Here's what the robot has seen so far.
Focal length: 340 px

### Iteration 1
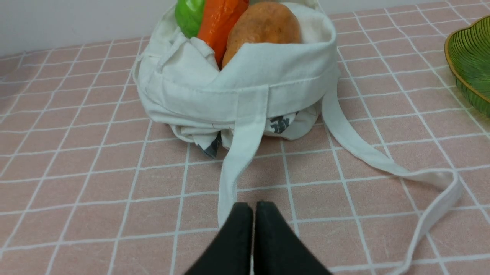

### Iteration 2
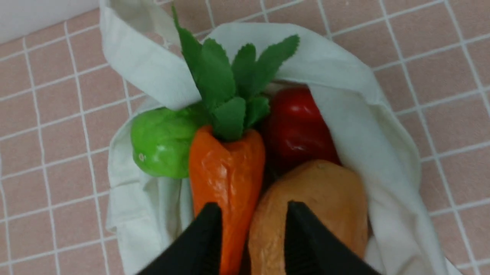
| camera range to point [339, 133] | 19.1 centimeters |
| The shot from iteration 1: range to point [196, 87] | 27.3 centimeters |
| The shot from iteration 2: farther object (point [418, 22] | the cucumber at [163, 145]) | point [418, 22] |
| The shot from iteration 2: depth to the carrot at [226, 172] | 16.3 centimeters |
